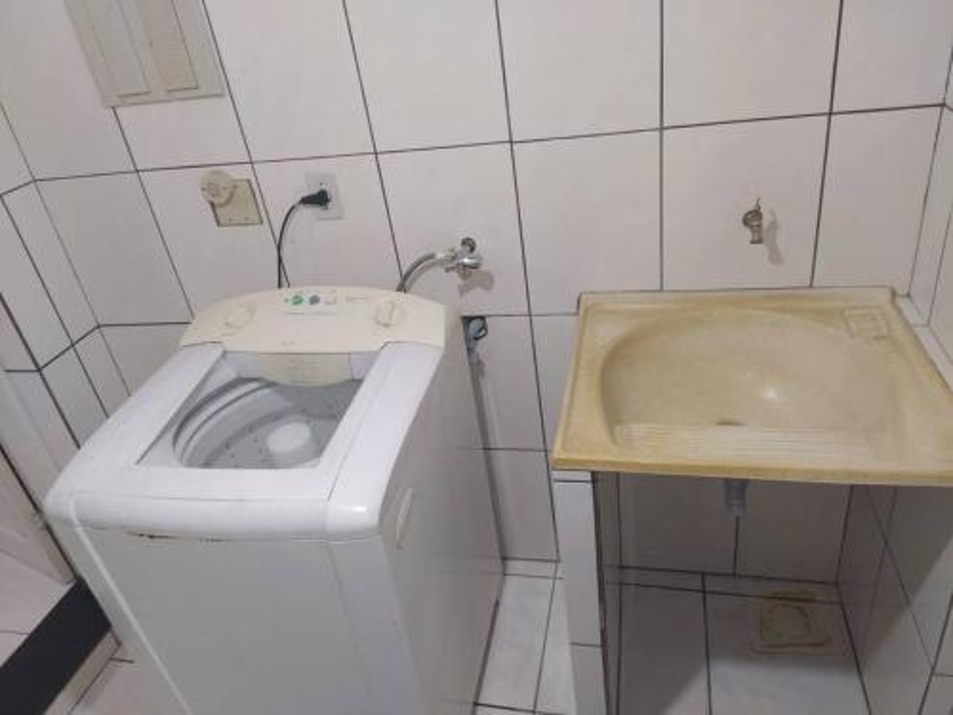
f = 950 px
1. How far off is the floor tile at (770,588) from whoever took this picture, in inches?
88
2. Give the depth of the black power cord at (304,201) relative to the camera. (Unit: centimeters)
194
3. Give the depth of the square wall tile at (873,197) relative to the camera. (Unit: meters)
1.73
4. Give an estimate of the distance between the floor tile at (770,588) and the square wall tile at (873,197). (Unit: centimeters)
98
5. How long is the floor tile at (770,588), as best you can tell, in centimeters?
31
